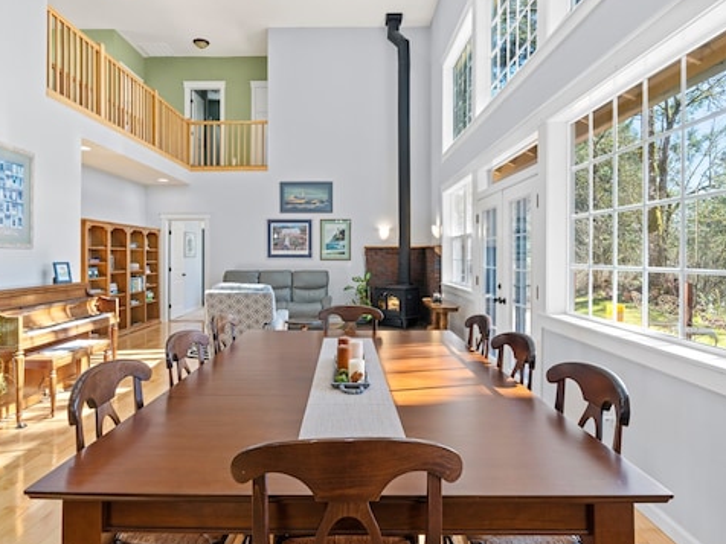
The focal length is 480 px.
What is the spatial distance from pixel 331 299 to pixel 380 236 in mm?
1371

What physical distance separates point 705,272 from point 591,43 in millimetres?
1407

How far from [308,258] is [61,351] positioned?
4792 mm

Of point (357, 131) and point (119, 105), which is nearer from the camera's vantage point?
point (119, 105)

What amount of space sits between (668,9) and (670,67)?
34 cm

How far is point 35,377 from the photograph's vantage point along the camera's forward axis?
3.90 m

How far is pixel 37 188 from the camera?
4.46 meters

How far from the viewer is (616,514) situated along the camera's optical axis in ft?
3.55

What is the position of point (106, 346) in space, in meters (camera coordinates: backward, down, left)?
(-4.44, 0.70, 2.42)

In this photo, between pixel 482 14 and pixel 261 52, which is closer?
pixel 482 14

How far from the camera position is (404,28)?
26.5 ft

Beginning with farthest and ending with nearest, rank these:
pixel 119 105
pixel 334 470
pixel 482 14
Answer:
pixel 119 105
pixel 482 14
pixel 334 470

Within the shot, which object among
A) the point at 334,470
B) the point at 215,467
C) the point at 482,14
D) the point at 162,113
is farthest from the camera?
the point at 162,113

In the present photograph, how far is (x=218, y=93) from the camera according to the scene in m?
9.33

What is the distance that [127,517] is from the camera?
1.06 meters

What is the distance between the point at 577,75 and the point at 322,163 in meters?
5.84

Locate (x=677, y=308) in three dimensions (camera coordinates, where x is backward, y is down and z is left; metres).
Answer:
(-2.23, 0.16, -1.42)

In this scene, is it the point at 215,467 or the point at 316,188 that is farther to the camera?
the point at 316,188

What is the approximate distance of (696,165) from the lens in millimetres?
2091

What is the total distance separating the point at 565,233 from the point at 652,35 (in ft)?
4.51

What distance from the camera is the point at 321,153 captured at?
823 centimetres

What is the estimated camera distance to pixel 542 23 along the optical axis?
326cm

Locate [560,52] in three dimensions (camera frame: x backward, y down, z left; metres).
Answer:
(-3.03, -1.38, -1.24)
